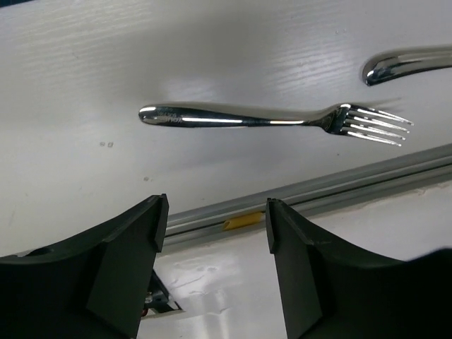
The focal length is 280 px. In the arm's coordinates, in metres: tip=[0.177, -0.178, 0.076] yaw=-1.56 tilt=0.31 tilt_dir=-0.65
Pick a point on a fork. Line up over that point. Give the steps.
Fork: at (355, 120)
Where the gripper would land: (200, 139)
Gap right in the picture: about 0.121 m
Gap up in the picture: about 0.006 m
Picture right, in the arm's axes = (cos(yaw), sin(yaw)) = (cos(-1.56), sin(-1.56)) = (0.011, -1.000)
Picture up, in the arm's axes = (-sin(yaw), cos(yaw)) = (1.000, 0.011)
Move = gap right * picture right + gap up * picture up = 0.121 * (0.011, -1.000) + 0.006 * (1.000, 0.011) = (0.007, -0.121) m
Target = tip + move = (0.177, -0.178) + (0.007, -0.121) = (0.184, -0.299) m
Length of the move = sqrt(0.007^2 + (-0.121)^2) = 0.121 m
Already lined up (within 0.02 m)? 0.121 >= 0.02, so no
